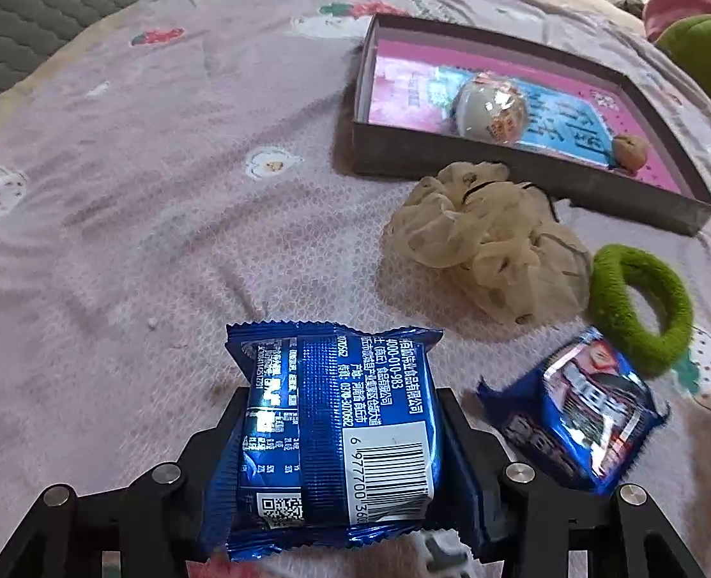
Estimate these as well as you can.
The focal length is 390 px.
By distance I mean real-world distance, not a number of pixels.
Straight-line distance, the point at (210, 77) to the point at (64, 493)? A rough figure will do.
0.34 m

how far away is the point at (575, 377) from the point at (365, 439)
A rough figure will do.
0.09 m

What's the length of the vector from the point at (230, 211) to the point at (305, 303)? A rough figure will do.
0.07 m

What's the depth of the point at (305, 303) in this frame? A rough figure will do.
0.17 m

